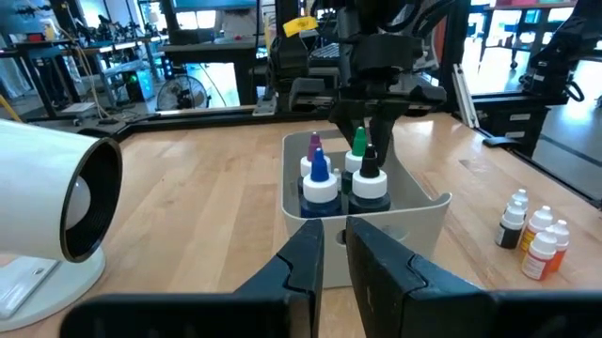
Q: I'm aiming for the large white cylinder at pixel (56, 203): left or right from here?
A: Left.
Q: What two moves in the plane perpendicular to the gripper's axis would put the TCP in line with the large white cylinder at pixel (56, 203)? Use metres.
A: Left by 0.18 metres, then down by 0.04 metres.
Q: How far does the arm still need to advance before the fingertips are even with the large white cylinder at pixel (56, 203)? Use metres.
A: 0.10 metres.
